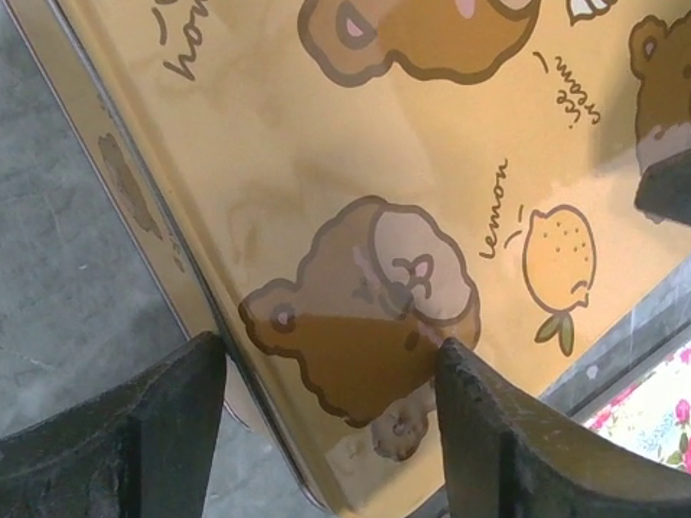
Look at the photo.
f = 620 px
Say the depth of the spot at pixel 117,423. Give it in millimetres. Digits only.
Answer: 89
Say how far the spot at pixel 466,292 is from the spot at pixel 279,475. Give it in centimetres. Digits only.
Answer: 9.1
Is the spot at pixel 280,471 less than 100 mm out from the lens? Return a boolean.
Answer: False
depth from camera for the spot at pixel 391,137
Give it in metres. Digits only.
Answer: 0.133
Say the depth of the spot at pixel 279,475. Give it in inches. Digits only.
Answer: 7.7
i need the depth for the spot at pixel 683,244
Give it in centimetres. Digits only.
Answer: 19.8
